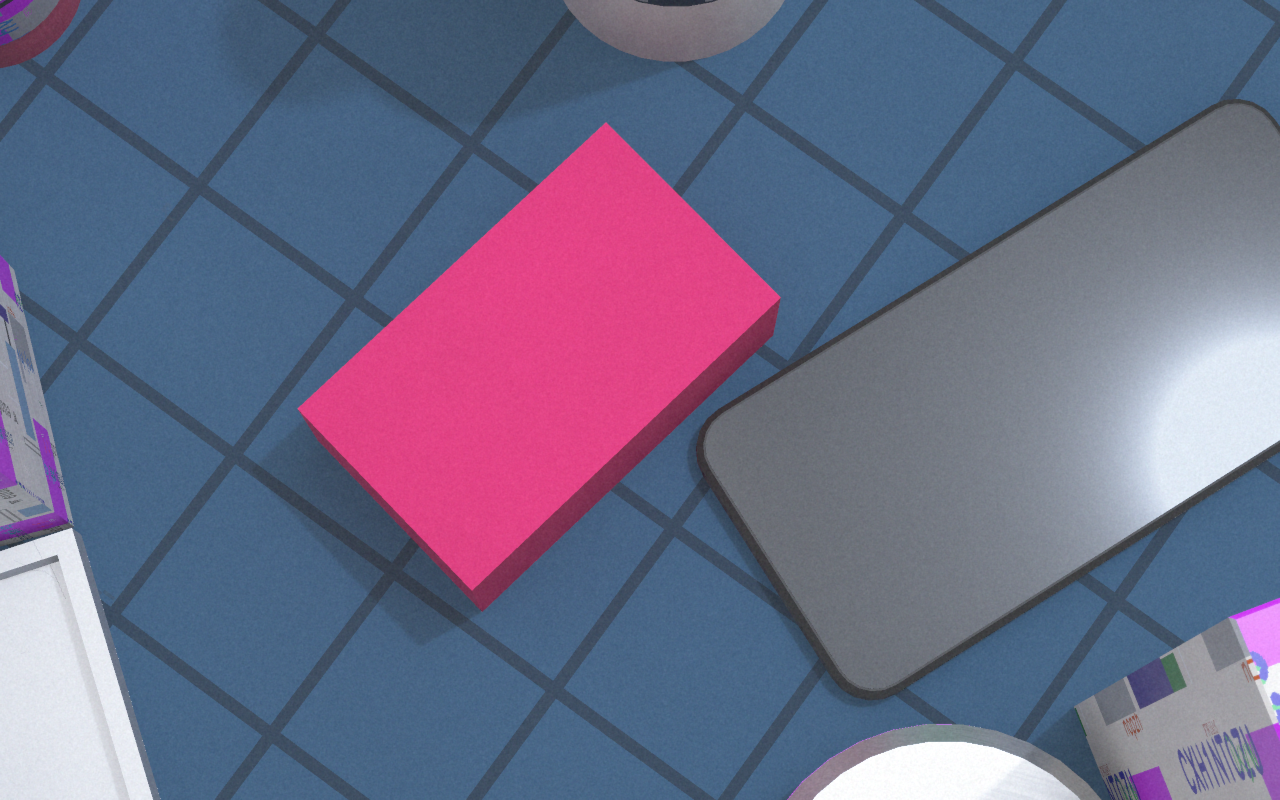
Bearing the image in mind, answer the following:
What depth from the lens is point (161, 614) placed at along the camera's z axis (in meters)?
0.65

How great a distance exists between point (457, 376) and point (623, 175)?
57 mm

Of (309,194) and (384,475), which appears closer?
(384,475)

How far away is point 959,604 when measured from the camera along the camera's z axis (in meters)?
0.64

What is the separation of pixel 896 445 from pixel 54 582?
191 mm

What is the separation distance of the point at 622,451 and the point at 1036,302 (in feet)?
0.34

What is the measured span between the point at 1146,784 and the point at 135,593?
0.23m

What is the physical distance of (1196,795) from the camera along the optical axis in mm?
547

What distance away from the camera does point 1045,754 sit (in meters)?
0.61

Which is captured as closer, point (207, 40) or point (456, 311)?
point (456, 311)

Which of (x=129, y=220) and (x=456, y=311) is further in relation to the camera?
(x=129, y=220)

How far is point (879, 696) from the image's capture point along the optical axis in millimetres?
637

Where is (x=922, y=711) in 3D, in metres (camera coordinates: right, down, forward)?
(0.063, 0.069, 0.643)

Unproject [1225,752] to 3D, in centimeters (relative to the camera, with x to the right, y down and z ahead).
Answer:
(10.3, 6.2, 50.9)

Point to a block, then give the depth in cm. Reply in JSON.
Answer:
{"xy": [543, 366], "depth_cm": 61.8}

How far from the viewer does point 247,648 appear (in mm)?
646

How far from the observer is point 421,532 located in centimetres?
61.2

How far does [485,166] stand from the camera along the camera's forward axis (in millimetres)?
667
